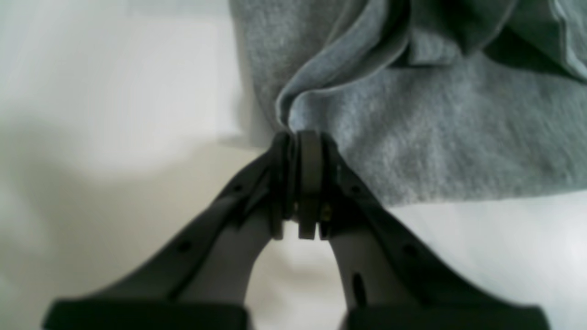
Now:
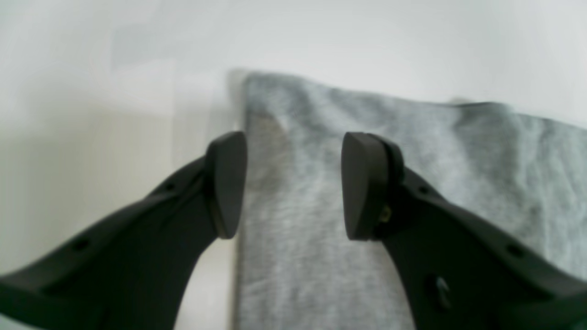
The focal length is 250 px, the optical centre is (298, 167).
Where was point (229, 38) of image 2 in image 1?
out of view
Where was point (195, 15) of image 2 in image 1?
out of view
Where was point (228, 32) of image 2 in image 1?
out of view
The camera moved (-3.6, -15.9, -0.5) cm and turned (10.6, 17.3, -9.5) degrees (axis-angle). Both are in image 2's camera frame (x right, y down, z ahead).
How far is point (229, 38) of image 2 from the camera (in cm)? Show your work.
Same point in image 1: out of view, so can't triangulate
Depth by eye: about 15.1 cm
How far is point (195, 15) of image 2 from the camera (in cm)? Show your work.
Same point in image 1: out of view, so can't triangulate
Depth by eye: about 14.8 cm
